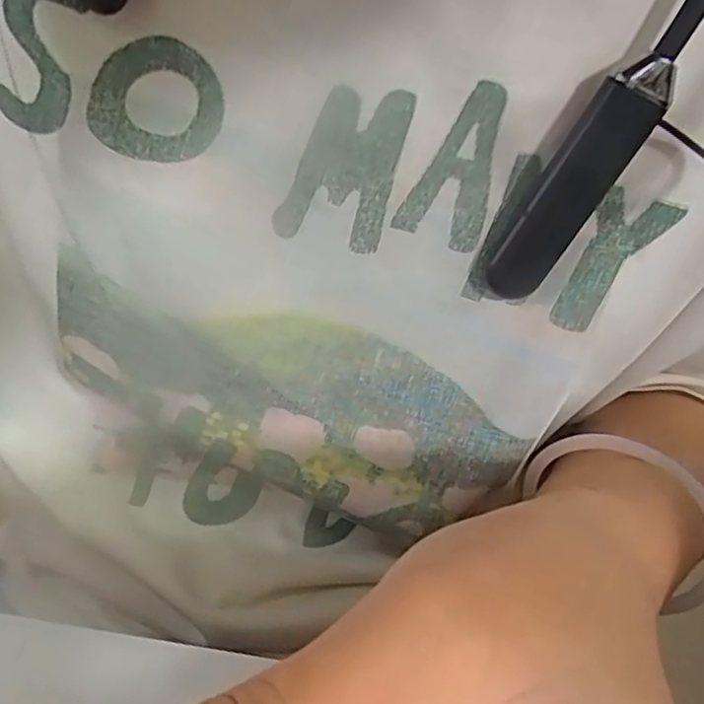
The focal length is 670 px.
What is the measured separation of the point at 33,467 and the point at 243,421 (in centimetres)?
9.5

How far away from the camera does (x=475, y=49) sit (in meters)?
0.18

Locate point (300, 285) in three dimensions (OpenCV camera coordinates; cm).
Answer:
(-1.6, -2.1, 21.2)

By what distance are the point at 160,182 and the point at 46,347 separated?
9.8 cm

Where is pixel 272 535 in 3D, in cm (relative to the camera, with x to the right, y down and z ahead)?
(-3.2, 7.4, 27.0)

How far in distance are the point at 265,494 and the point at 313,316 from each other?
0.09 m

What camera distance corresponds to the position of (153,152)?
193 millimetres

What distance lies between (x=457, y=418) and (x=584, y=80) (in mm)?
106

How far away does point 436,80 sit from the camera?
18.3cm

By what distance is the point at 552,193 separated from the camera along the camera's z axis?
0.18 metres

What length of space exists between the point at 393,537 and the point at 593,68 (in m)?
0.18

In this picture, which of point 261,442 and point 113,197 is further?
point 261,442

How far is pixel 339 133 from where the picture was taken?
0.19m

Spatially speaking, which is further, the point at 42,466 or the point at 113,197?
the point at 42,466

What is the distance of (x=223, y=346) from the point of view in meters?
0.22

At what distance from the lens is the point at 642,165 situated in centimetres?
18.2

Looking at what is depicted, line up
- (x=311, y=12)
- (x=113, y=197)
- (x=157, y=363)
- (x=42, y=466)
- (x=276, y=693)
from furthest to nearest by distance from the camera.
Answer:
(x=42, y=466) → (x=157, y=363) → (x=113, y=197) → (x=311, y=12) → (x=276, y=693)

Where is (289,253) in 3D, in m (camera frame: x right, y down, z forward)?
(-0.019, -0.030, 0.209)

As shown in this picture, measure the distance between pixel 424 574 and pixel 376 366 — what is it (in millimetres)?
127

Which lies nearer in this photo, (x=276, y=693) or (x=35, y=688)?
(x=276, y=693)

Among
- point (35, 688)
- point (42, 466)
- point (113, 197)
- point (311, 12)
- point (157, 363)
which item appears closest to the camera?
point (35, 688)

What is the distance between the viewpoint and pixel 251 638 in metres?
0.24

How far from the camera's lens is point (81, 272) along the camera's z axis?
0.698ft
